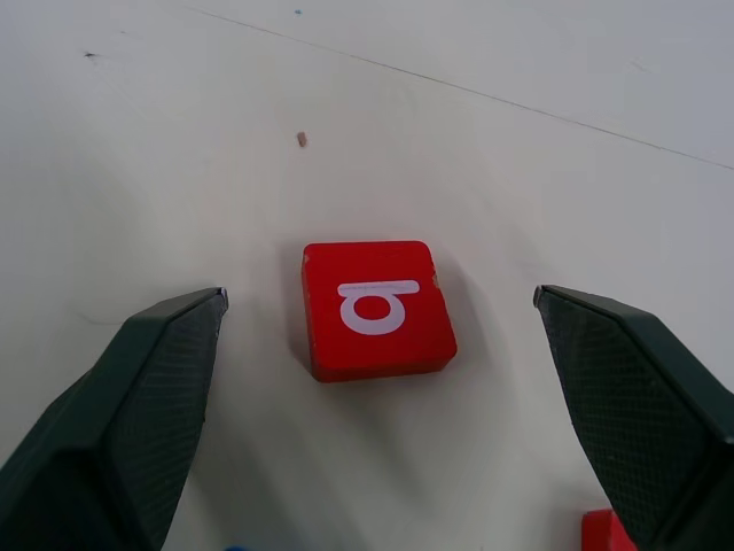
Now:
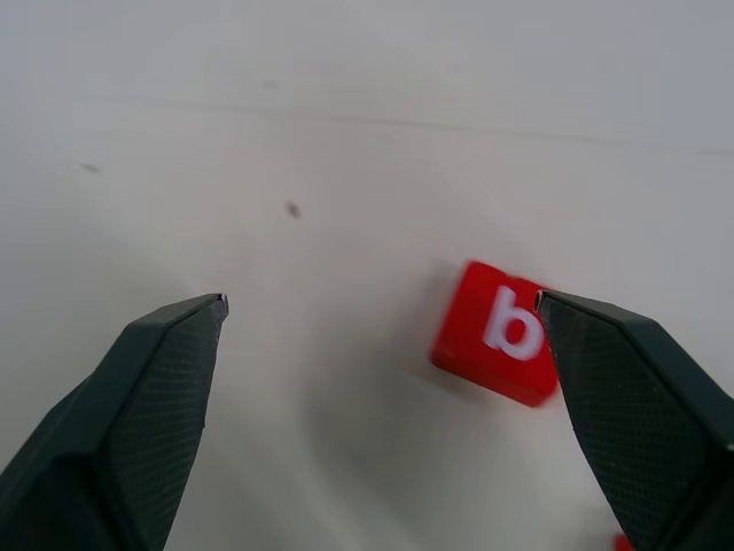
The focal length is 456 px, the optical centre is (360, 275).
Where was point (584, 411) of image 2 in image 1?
on the gripper
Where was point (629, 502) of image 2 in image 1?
on the gripper
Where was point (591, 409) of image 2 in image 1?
on the gripper
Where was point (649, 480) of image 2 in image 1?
on the gripper
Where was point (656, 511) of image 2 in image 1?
on the gripper
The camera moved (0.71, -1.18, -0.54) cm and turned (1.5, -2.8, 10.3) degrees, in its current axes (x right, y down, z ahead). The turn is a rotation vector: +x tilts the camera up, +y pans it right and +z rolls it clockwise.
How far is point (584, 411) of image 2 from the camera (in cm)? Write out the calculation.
Match in image 1: it moves with the camera, so can't triangulate
Estimated depth ≈ 8.4 cm
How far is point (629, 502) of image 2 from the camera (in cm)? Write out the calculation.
Match in image 1: it moves with the camera, so can't triangulate
Estimated depth ≈ 7.1 cm
